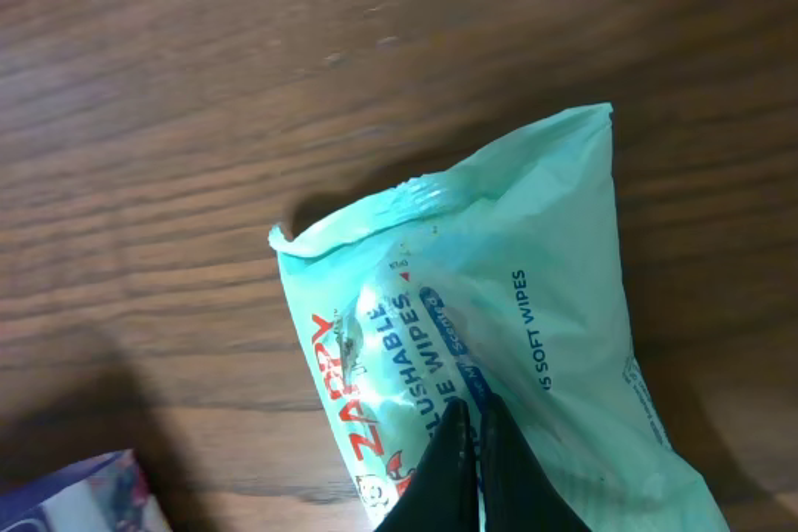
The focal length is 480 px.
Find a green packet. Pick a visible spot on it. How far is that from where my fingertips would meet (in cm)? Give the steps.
Where the fingertips would meet: at (464, 440), depth ≈ 9.5 cm
Green packet: at (451, 280), depth ≈ 9.5 cm
Forward = object depth - fingertip depth = 9.5 - 9.5 = 0.0 cm
Right of the fingertips ≈ -0.3 cm
Down from the fingertips ≈ -3.2 cm
Distance = √(forward² + right² + down²) = √(0.0² + (-0.3)² + (-3.2)²) = 3.2 cm
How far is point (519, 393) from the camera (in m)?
0.096
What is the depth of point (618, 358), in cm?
10.0
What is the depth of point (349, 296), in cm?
10.7
